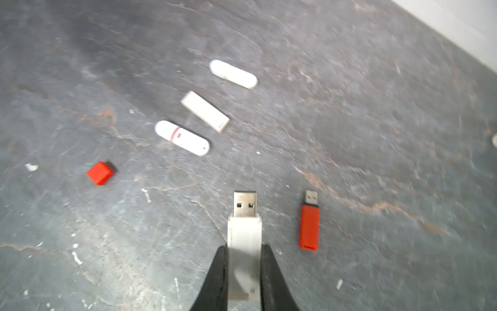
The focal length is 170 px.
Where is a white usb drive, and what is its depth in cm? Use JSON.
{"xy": [244, 228], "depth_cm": 8.9}
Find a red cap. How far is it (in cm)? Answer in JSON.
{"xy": [100, 173], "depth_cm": 17.1}
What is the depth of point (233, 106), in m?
0.211
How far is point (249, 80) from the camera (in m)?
0.216
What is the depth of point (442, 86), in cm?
24.8
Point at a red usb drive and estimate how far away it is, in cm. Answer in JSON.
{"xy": [309, 228], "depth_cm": 17.3}
